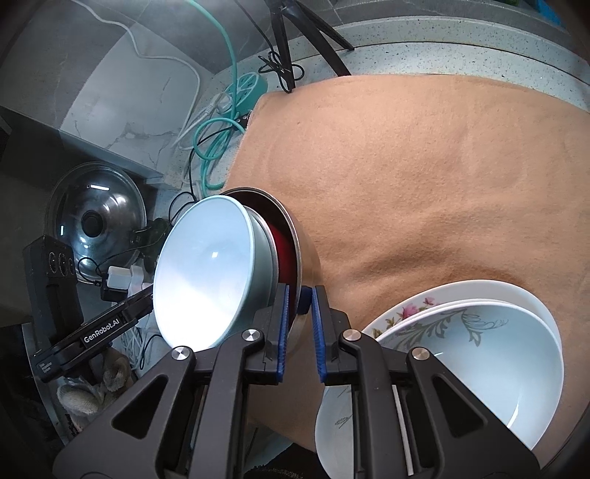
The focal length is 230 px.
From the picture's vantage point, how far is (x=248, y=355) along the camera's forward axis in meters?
0.071

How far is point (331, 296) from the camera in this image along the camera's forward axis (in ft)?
0.622

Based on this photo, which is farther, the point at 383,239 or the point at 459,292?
the point at 383,239

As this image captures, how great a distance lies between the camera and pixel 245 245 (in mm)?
134

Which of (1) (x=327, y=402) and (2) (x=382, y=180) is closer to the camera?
(1) (x=327, y=402)

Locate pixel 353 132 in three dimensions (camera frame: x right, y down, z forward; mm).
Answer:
(59, -104, 214)

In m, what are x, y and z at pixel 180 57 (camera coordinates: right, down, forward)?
(-0.272, -0.415, 0.363)

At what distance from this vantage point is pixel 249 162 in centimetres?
28.2

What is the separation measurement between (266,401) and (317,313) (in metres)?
0.184

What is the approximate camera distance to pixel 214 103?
351 millimetres

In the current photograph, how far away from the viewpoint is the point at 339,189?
0.209m

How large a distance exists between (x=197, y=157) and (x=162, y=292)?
37.9cm

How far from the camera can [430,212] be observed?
15.8 centimetres

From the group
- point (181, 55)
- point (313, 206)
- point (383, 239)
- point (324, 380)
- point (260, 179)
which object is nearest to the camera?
point (324, 380)

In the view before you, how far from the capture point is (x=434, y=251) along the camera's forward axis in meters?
0.150

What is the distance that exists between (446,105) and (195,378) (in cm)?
27.6

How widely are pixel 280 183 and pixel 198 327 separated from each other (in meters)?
0.172

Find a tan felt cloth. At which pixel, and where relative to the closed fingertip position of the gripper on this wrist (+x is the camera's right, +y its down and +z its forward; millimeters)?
(423, 165), offset (109, -95, 39)
